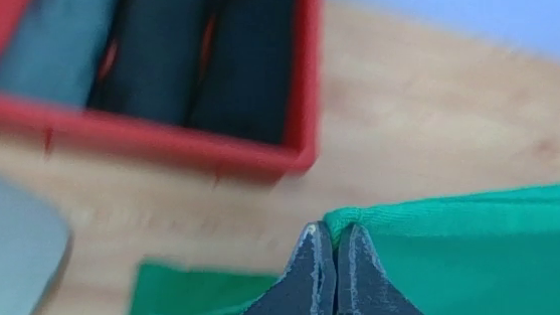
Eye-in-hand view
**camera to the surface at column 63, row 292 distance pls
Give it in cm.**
52.5 cm, roughly.

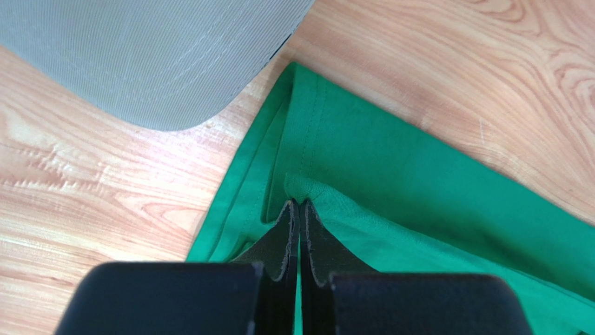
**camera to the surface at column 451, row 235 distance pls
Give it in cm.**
24.5 cm, roughly.

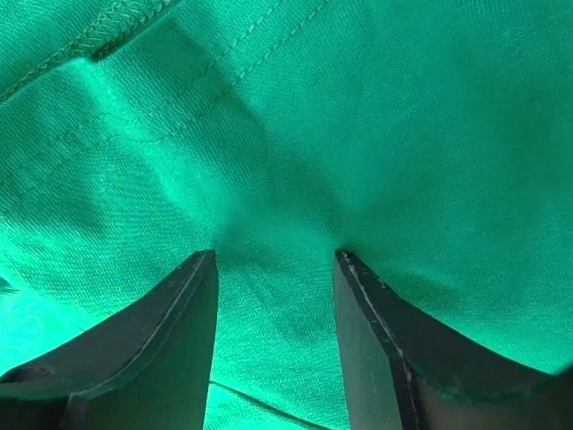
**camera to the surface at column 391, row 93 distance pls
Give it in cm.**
12.4 cm, roughly.

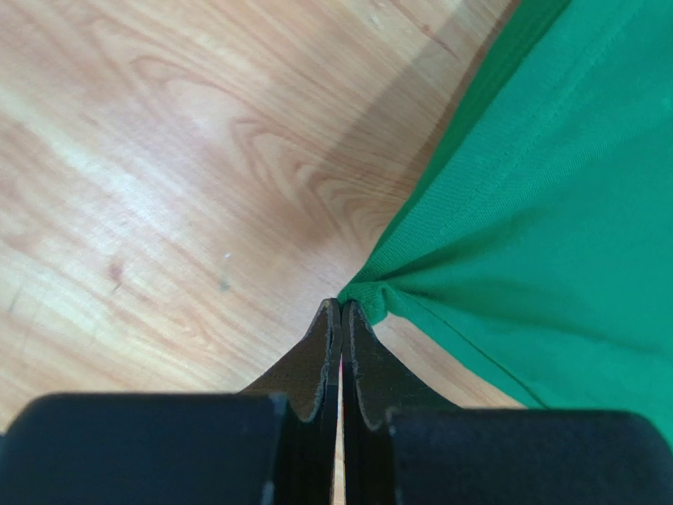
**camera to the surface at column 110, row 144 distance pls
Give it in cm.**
18.3 cm, roughly.

